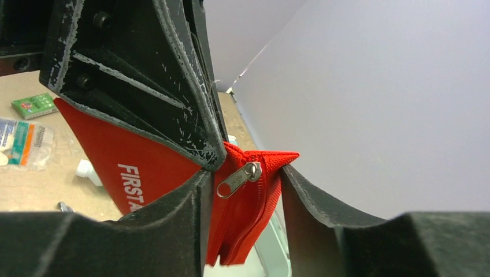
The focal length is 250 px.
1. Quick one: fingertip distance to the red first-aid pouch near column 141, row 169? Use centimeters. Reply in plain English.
The red first-aid pouch near column 141, row 169 is 6.0 cm away.
